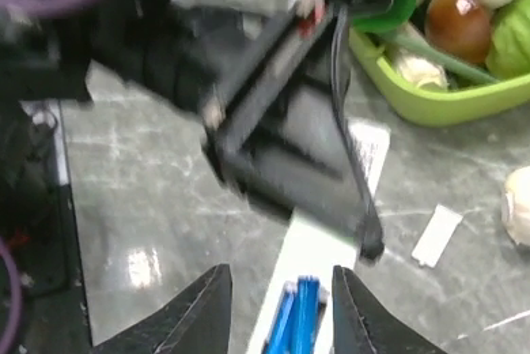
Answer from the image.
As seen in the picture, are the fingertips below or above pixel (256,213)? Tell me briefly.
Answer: The fingertips appear below pixel (256,213) in the picture.
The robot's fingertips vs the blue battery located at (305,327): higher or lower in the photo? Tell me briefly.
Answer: The robot's fingertips are higher in the photo.
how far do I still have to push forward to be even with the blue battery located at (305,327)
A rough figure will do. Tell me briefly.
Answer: 3 cm ahead.
